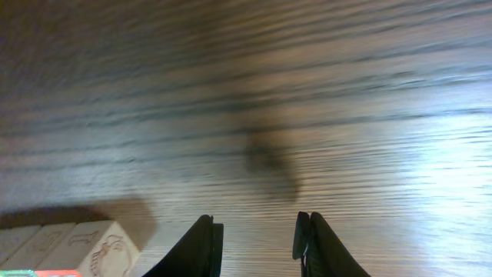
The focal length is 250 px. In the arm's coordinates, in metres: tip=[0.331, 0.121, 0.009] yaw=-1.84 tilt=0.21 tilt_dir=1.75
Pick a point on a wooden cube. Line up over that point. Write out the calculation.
Wooden cube: at (16, 235)
Going straight down, the gripper lands at: (251, 195)
Offset right in the picture ≈ -0.151 m
Offset up in the picture ≈ -0.056 m
Picture right, in the arm's axes = (cos(yaw), sin(yaw)) = (cos(-1.84), sin(-1.84)) = (-0.266, -0.964)
Picture up, in the arm's axes = (-sin(yaw), cos(yaw)) = (0.964, -0.266)
Move = offset right · picture right + offset up · picture up = -0.151 · (-0.266, -0.964) + (-0.056) · (0.964, -0.266) = (-0.014, 0.160) m
Target = tip + move = (0.331, 0.121) + (-0.014, 0.160) = (0.317, 0.281) m
Distance to move = √((-0.014)² + 0.160²) = 0.161 m
Lined up to begin with (within 0.02 m)? 0.161 ≥ 0.02, so no
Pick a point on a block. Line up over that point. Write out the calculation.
Block: at (96, 252)
Going straight down, the gripper lands at: (251, 195)
Offset right in the picture ≈ -0.080 m
Offset up in the picture ≈ -0.039 m
Picture right, in the arm's axes = (cos(yaw), sin(yaw)) = (cos(-1.84), sin(-1.84)) = (-0.266, -0.964)
Picture up, in the arm's axes = (-sin(yaw), cos(yaw)) = (0.964, -0.266)
Move = offset right · picture right + offset up · picture up = -0.080 · (-0.266, -0.964) + (-0.039) · (0.964, -0.266) = (-0.016, 0.087) m
Target = tip + move = (0.331, 0.121) + (-0.016, 0.087) = (0.315, 0.208) m
Distance to move = √((-0.016)² + 0.087²) = 0.088 m
Lined up to begin with (within 0.02 m)? 0.088 ≥ 0.02, so no
